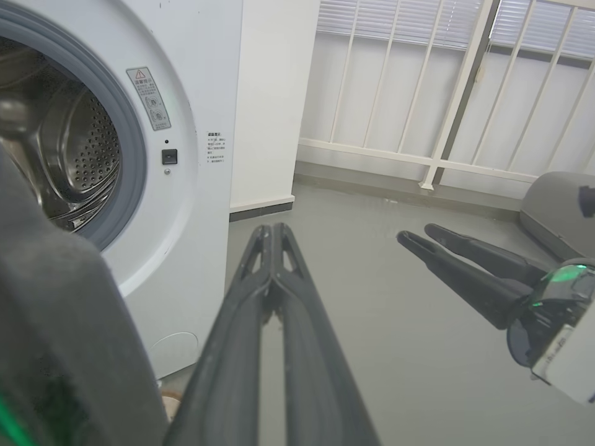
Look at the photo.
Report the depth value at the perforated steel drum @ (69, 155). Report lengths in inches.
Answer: ~25.7 in.
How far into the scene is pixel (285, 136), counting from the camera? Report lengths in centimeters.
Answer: ~124.1 cm.
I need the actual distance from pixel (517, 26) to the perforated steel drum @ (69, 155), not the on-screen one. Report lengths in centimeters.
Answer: ~188.6 cm.
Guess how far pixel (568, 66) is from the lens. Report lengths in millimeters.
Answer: ~1445 mm.
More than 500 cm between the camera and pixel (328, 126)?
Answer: No.
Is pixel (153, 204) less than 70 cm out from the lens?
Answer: Yes.
